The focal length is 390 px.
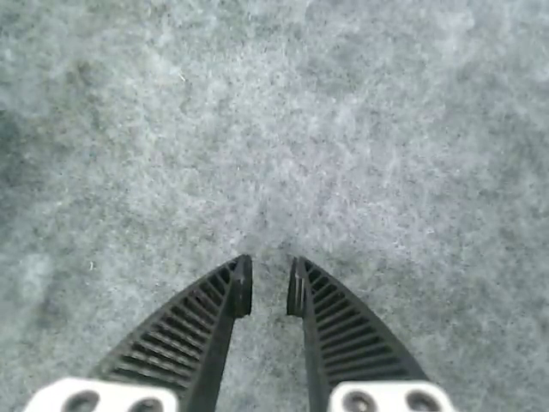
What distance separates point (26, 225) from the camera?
14.3 cm

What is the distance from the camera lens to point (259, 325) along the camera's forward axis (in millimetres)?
138

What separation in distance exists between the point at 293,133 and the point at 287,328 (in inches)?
2.85

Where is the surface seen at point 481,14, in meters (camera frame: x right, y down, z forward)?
(0.080, -0.077, 0.155)

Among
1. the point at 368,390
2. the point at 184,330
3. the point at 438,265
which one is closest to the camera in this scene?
the point at 368,390

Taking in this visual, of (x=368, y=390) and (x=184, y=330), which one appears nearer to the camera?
(x=368, y=390)

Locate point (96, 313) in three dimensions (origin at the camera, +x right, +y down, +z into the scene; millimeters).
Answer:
(-66, 38, 139)

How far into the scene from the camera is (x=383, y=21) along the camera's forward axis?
0.155 m

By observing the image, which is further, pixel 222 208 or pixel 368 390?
pixel 222 208

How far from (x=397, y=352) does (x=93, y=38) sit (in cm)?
15.7

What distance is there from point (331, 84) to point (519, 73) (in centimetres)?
7.4

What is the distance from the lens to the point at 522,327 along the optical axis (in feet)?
0.453

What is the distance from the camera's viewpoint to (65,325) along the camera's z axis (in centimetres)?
13.8

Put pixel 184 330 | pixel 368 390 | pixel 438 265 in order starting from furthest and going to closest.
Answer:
pixel 438 265, pixel 184 330, pixel 368 390

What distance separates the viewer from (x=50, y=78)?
15.1 cm

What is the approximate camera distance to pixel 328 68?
15.2cm

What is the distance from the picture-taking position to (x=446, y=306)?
139 mm

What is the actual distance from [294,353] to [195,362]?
61 millimetres

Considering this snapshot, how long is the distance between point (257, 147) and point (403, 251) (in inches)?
2.63

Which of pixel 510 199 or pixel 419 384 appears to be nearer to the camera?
pixel 419 384

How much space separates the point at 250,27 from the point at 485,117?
0.322ft

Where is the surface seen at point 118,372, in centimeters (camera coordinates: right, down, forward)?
(-3.4, 3.4, 8.0)

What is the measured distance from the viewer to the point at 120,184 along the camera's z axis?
146 millimetres
